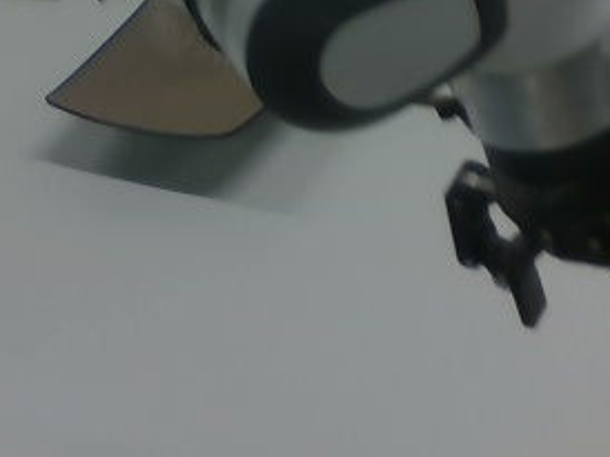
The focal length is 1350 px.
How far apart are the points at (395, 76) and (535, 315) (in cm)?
27.2
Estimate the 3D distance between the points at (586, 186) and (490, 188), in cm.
8.4
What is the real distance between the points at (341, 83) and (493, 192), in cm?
20.0
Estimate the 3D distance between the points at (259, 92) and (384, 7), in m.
0.066
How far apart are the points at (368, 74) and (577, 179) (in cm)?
14.5
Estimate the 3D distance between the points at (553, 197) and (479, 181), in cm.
8.0
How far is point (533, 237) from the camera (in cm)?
69.3
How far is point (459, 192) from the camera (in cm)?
71.4
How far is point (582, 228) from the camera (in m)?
0.681
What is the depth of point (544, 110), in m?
0.601
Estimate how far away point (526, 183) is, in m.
0.644
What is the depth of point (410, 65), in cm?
55.0
